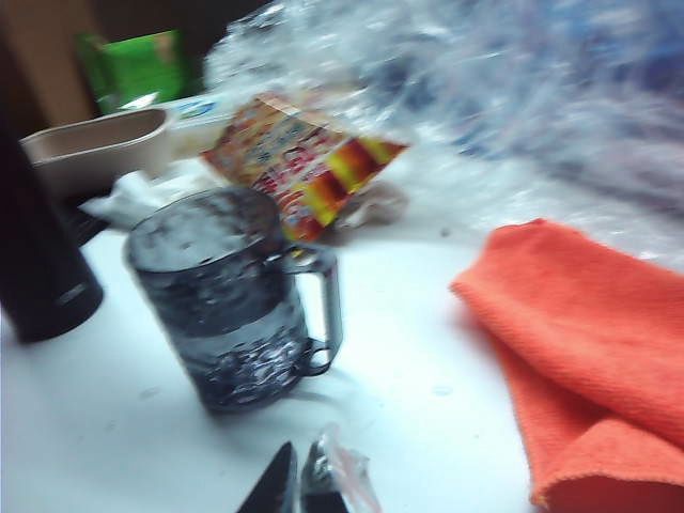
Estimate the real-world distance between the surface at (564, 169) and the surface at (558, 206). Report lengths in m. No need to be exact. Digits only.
0.04

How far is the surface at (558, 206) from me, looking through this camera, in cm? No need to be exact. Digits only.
36

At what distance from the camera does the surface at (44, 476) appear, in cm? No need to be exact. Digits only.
25

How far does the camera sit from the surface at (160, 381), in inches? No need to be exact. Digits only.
12

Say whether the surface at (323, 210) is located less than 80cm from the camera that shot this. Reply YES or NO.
YES.

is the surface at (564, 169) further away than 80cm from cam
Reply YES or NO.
NO.

